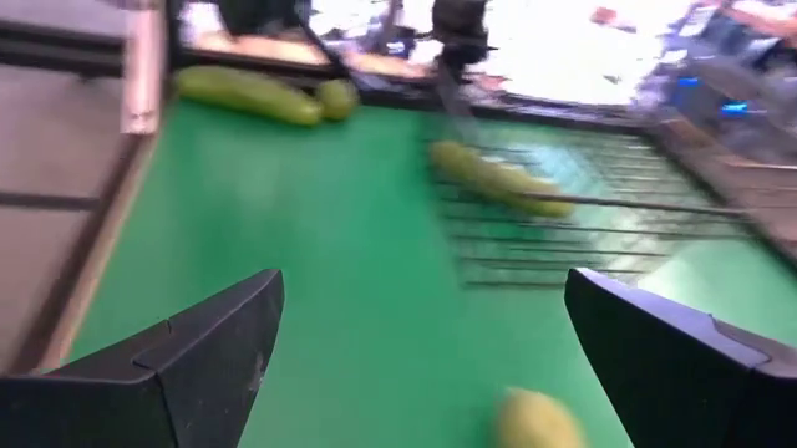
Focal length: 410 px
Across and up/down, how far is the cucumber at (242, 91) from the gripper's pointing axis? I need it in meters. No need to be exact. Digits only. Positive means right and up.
[-0.18, 0.04]
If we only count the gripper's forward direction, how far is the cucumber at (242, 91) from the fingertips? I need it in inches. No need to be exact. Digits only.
15
